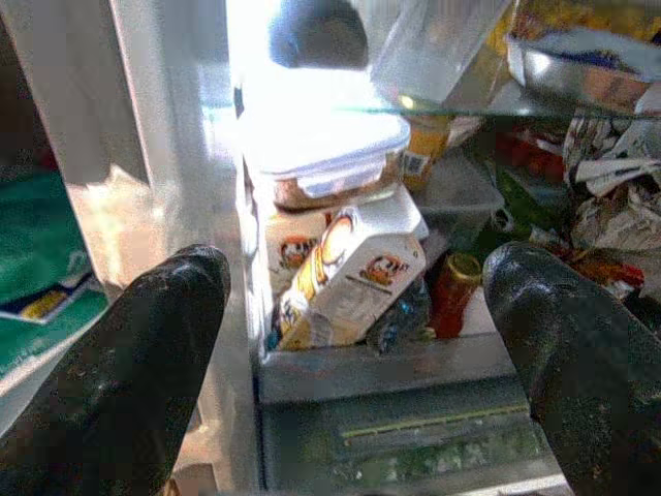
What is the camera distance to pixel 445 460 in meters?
0.461

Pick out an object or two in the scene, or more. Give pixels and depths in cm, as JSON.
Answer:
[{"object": "tilted milk carton", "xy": [347, 273], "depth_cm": 36.5}, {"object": "red-capped bottle", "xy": [450, 289], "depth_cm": 42.0}]

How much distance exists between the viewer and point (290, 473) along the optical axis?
16.99 inches

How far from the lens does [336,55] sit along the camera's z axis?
28.4 centimetres

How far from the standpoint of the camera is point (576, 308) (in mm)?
71

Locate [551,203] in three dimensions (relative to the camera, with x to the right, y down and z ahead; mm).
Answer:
(237, -47, 462)

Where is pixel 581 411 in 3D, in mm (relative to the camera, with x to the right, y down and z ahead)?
(39, 26, 66)

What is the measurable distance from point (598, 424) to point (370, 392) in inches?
17.53

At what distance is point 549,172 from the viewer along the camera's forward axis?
47.6 cm

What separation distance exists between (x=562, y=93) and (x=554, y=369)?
0.275 meters

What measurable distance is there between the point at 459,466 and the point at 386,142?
35.7 cm

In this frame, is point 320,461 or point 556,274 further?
point 320,461

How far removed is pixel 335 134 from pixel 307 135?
0.070 ft

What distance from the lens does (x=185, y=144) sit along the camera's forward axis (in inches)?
5.11

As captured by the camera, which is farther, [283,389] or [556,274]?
[283,389]

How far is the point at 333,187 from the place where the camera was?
13.24 inches

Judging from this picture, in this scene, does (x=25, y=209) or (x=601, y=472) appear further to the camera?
(x=25, y=209)

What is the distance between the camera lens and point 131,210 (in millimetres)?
127
